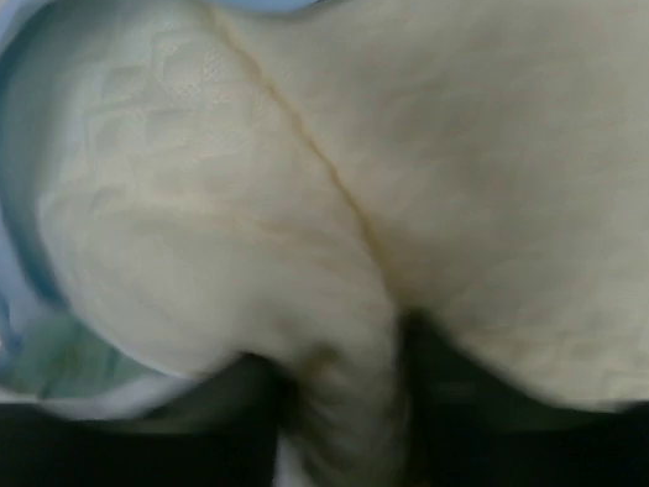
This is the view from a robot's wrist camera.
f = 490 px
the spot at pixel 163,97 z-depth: 17 cm
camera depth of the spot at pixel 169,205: 16 cm
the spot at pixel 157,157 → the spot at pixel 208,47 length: 4 cm
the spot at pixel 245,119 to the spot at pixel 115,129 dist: 5 cm
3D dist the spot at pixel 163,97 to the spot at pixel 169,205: 4 cm
